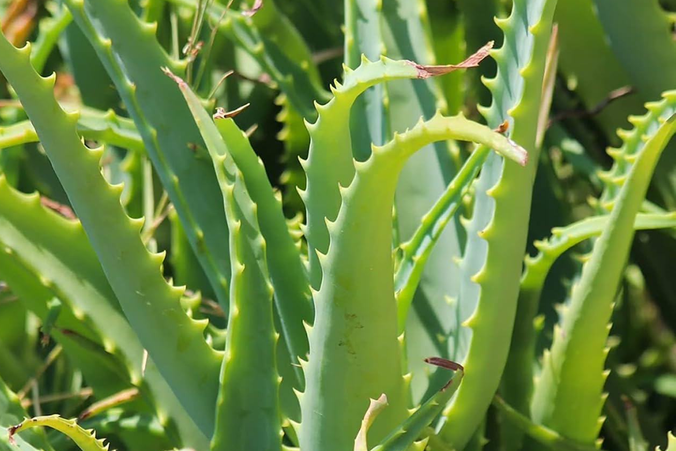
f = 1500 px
- The brown dried leaf fragment @ (451, 67), length end to end? No need to be exact. Tell me briefly.
- close to 4cm
- what depth is the brown dried leaf fragment @ (451, 67) at
No need to be exact. Answer in a sentence.
- The depth is 78cm.
